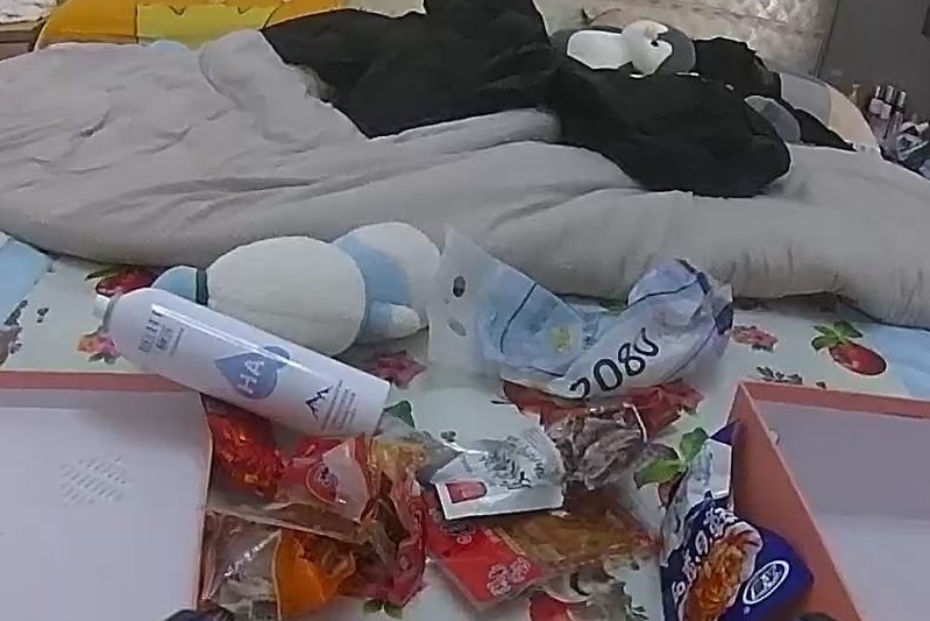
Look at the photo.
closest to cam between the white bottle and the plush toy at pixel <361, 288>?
The white bottle
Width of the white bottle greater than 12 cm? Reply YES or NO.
NO
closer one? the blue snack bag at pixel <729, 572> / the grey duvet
The blue snack bag
